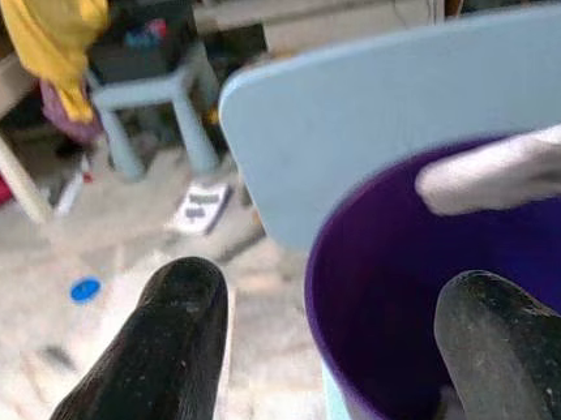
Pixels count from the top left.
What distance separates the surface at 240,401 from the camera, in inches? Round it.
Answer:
38 inches
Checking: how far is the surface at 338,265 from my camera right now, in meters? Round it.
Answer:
0.37 meters
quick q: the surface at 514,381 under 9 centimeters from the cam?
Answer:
Yes
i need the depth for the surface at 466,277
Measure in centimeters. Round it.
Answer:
9 centimeters
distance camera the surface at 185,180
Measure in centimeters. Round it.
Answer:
153 centimeters
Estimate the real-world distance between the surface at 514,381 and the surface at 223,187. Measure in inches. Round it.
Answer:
55 inches
